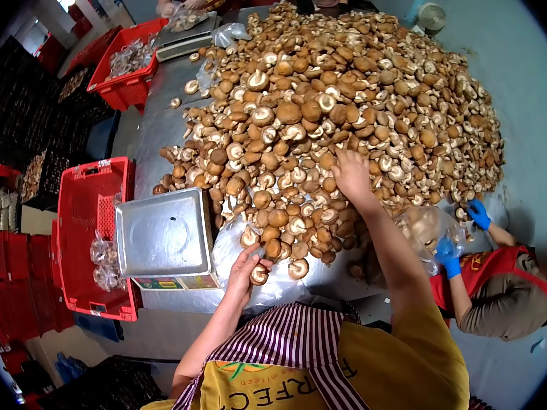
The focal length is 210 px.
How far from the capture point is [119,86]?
2.537 ft

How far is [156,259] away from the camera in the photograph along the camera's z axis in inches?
21.49

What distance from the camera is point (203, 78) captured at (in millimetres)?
706

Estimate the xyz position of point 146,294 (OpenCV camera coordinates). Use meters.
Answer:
(-0.477, 0.338, 0.633)

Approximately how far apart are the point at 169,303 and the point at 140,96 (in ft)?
3.489

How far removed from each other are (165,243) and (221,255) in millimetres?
178

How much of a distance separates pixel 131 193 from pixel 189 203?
1.090ft

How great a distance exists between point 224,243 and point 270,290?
196 millimetres

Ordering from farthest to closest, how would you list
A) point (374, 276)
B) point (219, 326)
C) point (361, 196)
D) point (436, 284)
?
1. point (436, 284)
2. point (374, 276)
3. point (361, 196)
4. point (219, 326)

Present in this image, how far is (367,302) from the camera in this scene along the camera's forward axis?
128.6 centimetres

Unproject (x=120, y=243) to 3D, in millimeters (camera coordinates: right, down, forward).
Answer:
(-508, 128, 553)

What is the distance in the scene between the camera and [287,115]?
49.2 cm

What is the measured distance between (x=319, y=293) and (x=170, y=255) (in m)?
0.490

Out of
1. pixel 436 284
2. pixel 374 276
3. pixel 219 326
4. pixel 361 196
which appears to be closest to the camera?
pixel 219 326

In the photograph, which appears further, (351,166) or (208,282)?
(208,282)

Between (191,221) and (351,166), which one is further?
(191,221)

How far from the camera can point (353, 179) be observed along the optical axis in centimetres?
48.4

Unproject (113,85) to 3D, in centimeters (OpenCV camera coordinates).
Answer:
(-87.4, -65.4, 75.7)

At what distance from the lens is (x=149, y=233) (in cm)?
56.2

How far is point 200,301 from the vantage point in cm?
61.6

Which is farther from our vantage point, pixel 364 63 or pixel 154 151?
pixel 154 151

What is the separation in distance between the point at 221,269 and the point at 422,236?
60.0 cm

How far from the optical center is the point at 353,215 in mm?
591
